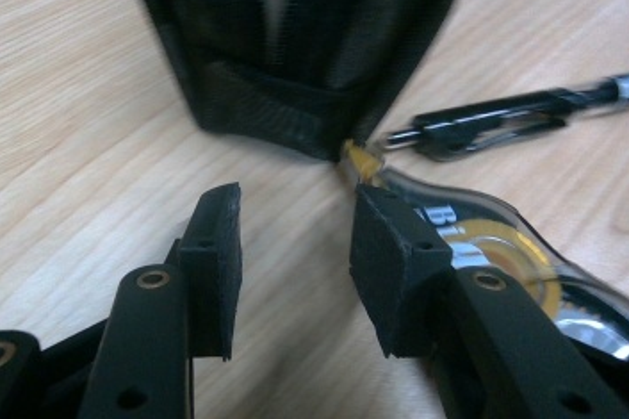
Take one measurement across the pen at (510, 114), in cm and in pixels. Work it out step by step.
Real size ≈ 1.3 cm
Opposite edges: (507, 98), (515, 137)
Apparent size = √((515 - 507)² + (137 - 98)²) = 40 px
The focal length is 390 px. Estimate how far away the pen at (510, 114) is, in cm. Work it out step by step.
Distance = focal length × real size / apparent size = 390 × 1.3 / 40 = 12.7 cm
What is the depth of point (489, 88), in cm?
13.6
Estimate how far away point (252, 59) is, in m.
0.096
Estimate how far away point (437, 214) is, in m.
0.091
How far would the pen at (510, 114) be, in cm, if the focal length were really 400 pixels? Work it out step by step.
Distance = focal length × real size / apparent size = 400 × 1.3 / 40 = 13.0 cm
